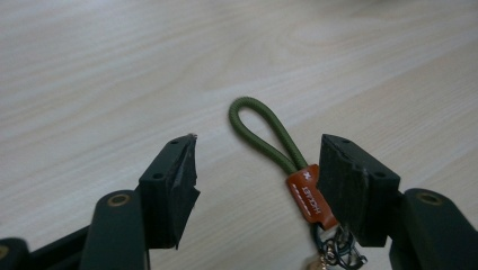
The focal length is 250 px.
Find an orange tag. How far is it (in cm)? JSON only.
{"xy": [307, 197], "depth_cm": 15.3}
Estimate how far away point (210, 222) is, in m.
0.149
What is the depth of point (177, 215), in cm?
7.7
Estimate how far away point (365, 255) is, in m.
0.154
